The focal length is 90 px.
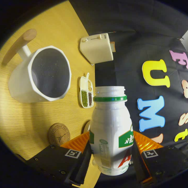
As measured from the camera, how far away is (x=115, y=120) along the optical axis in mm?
82

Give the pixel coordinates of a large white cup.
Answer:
[42, 74]

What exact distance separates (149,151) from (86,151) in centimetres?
7.0

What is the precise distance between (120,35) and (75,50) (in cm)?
65.3

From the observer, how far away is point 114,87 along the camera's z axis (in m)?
0.09

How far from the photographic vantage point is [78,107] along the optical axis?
35.0cm

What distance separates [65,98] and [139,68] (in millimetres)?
625

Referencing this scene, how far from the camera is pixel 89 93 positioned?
0.42 m

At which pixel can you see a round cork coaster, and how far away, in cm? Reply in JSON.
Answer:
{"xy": [58, 134], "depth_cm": 19.5}

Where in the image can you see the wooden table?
(30, 115)

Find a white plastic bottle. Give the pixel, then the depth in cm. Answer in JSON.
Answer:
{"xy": [110, 125], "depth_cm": 8.2}

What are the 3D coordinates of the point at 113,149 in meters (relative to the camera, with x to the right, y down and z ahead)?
(0.019, 0.073, 0.077)

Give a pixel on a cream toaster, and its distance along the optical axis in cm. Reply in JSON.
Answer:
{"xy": [96, 48], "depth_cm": 35.9}

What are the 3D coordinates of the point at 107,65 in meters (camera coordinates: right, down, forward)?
(0.107, -0.275, 0.686)

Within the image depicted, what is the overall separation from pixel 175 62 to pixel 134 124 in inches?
31.68

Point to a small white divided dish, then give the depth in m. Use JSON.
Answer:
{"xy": [86, 92], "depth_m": 0.403}

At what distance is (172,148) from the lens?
0.138 ft

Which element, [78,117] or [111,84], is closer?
[78,117]

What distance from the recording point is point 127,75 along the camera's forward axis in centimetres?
63.7

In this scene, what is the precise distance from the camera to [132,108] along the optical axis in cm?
61.5

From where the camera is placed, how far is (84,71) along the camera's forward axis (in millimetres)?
442

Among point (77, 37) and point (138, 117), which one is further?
point (138, 117)

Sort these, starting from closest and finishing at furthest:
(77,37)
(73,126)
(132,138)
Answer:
(132,138) → (73,126) → (77,37)
